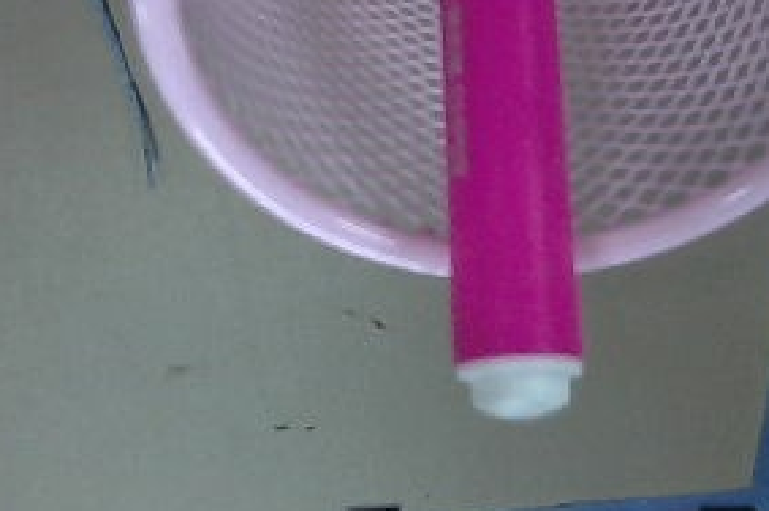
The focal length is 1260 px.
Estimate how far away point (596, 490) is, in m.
0.37
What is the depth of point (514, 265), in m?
0.15
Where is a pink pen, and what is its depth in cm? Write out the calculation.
Pixel: (514, 278)
Edges: (444, 31), (555, 23)
Apparent span = √((555 - 444)² + (31 - 23)²) = 111 px
Actual span ≈ 1.4 cm
Distance from the camera = focal length · actual span / apparent span = 1260 · 1.4 / 111 = 15.9 cm
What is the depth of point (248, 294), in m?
0.31
